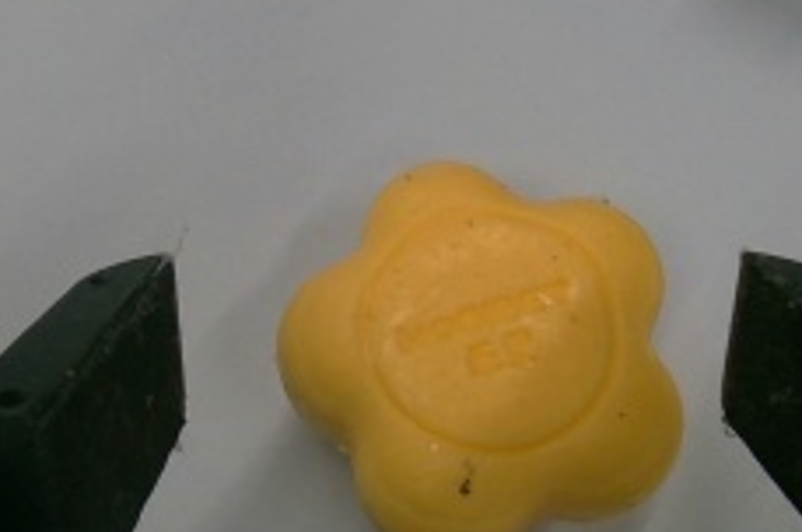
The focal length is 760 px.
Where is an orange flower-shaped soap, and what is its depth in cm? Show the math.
Position in the image: (474, 369)
Opposite edges: (302, 413), (660, 290)
Size in the image = √((660 − 302)² + (413 − 290)²) = 379 px
Actual size ≈ 5.9 cm
Distance from the camera = focal length × actual size ÷ size in the image = 760 × 5.9 ÷ 379 = 11.8 cm
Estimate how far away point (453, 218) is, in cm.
12.2
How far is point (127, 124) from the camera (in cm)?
17.2
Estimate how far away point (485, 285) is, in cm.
11.7
